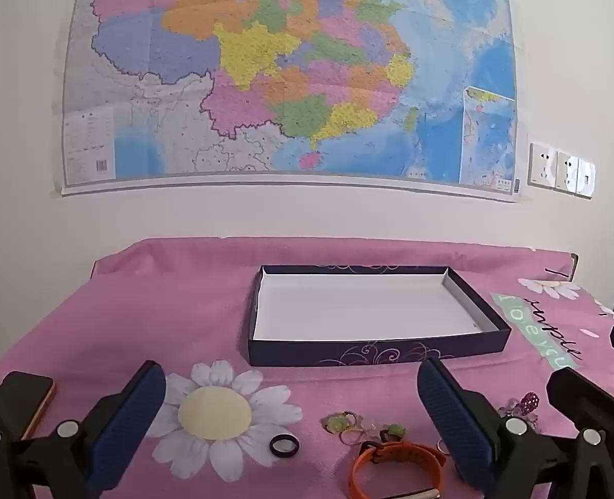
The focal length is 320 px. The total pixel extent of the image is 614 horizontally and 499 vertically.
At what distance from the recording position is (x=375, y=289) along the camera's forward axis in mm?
456

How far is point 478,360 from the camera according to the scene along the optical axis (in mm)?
299

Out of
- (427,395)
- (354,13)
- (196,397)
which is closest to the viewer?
(427,395)

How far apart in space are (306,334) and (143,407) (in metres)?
0.276

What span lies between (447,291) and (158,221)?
511mm

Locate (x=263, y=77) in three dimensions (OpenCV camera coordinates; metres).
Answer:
(-0.068, -0.285, 0.461)

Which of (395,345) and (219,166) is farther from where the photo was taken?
(219,166)

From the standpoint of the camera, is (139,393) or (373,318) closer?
(139,393)

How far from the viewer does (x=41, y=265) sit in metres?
0.544

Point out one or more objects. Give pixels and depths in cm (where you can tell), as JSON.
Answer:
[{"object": "orange-strapped watch", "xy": [396, 479], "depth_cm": 17.2}, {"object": "map", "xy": [288, 66], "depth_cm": 45.5}, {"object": "open dark blue box", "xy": [378, 352], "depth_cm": 29.3}, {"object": "phone", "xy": [18, 413]}, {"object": "black ring", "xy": [284, 446]}]

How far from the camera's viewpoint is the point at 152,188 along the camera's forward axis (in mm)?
512

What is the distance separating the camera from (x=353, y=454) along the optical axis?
0.645 ft

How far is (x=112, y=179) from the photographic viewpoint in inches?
19.70

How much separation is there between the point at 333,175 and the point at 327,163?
23 mm

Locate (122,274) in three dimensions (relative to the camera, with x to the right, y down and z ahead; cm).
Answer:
(-31.9, 3.9, 47.7)

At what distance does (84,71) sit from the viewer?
42.4 cm

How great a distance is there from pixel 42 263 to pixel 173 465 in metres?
0.655

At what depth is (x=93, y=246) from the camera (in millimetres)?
539
